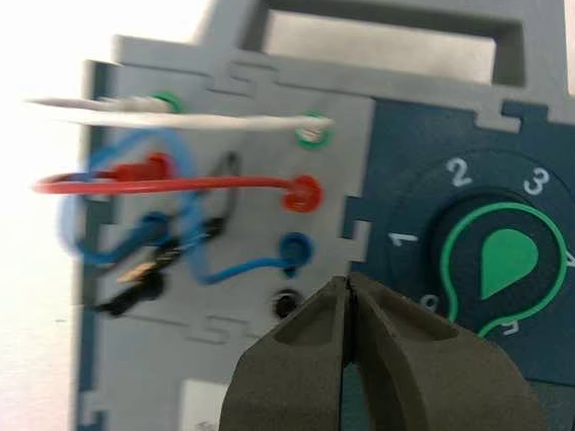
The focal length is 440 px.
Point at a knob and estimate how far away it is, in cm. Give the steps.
Location: (500, 261)
Edges: (437, 279), (561, 234)
Span in the image = √((561 - 437)² + (279 - 234)²) = 132 px
Real span ≈ 4.3 cm
Depth = focal length · real span / span in the image = 440 · 4.3 / 132 = 14.3 cm
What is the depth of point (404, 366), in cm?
7.9
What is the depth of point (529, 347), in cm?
17.2
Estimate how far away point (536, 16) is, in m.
0.153
